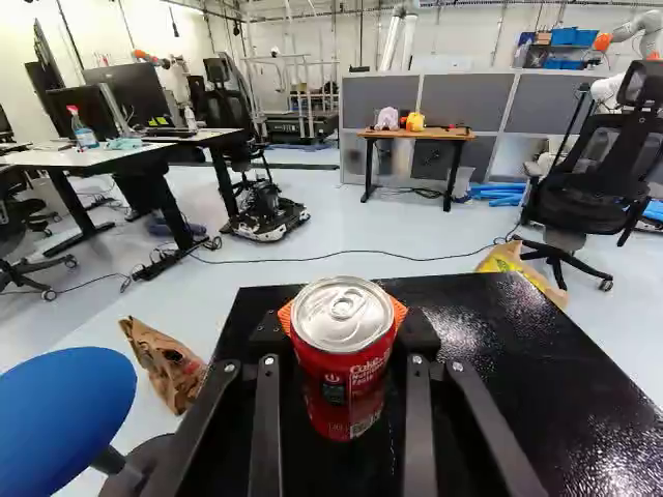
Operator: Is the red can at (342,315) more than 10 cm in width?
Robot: nope
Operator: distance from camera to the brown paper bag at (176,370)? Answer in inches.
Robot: 34
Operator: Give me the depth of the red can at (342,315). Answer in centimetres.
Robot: 13
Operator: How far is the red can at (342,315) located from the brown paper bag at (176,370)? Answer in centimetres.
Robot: 100
